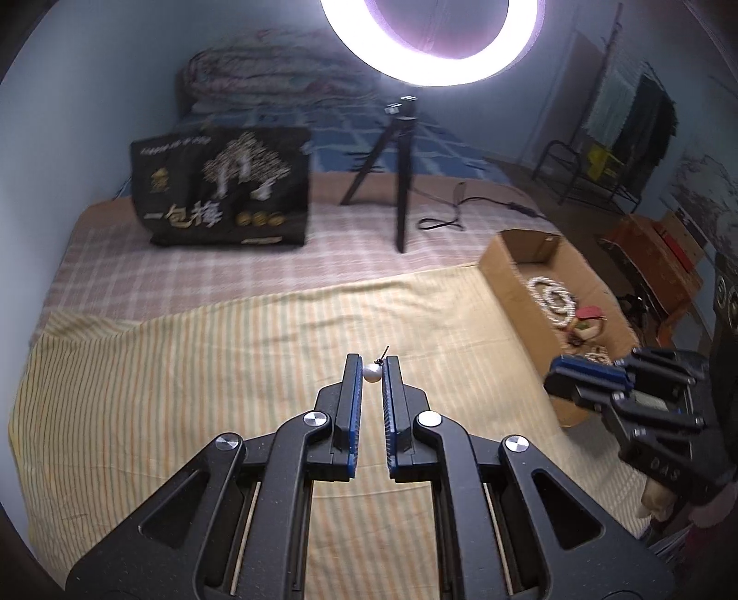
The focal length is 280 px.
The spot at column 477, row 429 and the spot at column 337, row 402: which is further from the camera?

The spot at column 477, row 429.

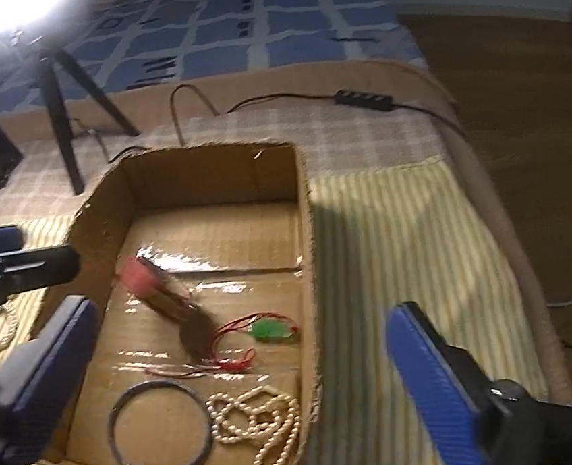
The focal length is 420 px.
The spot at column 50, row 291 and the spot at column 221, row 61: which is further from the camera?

The spot at column 221, row 61.

